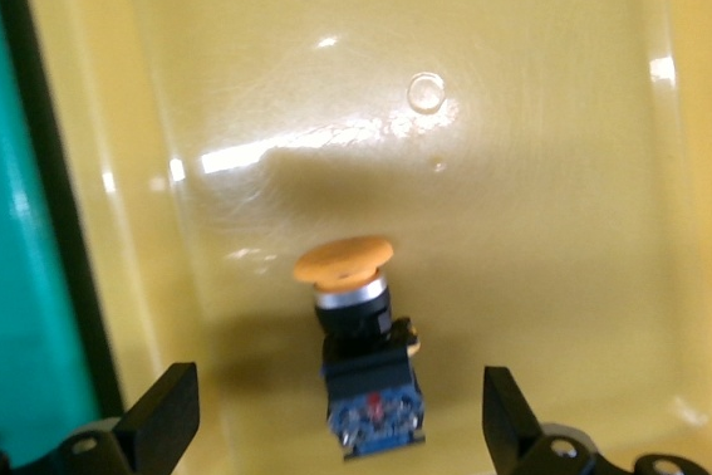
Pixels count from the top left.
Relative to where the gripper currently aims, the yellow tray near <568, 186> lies 9.4cm to the right and 6.1cm up.
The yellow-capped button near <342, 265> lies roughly 4.3cm from the fingertips.
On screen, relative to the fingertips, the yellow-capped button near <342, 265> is higher.
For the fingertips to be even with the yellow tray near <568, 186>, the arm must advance 5.3cm.
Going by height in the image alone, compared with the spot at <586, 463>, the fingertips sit higher.
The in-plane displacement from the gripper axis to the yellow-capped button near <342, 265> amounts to 0.3cm to the left and 3.2cm up.
